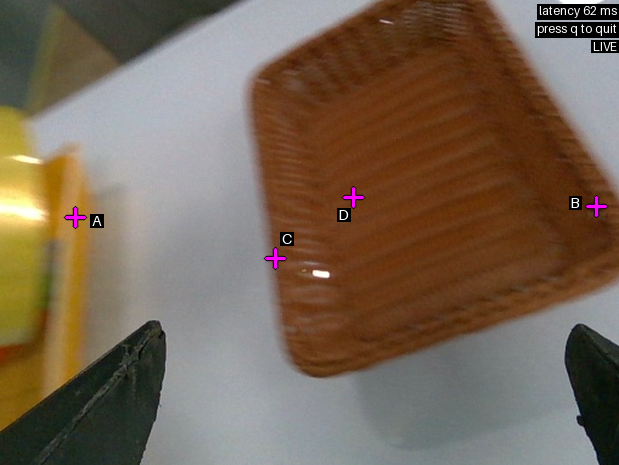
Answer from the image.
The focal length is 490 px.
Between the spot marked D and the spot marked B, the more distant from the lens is the spot marked D.
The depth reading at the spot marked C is 37.7 cm.
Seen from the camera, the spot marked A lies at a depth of 56.0 cm.
